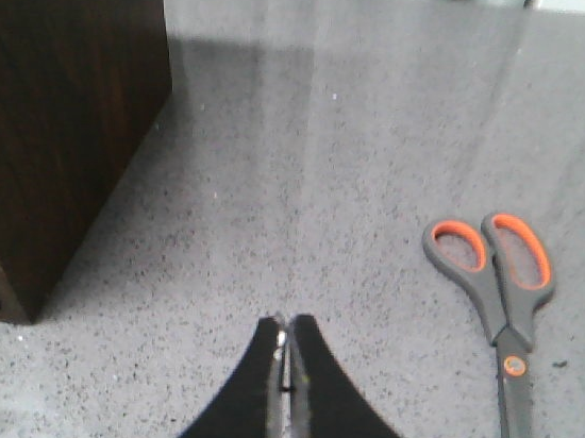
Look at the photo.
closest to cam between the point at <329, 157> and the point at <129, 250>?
The point at <129, 250>.
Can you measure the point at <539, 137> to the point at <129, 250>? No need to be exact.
34 centimeters.
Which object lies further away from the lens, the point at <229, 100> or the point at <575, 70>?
The point at <575, 70>.
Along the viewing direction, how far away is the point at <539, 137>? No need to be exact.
44 centimeters.
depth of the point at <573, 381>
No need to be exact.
28 centimeters.
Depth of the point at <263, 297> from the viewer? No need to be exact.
31 centimeters.
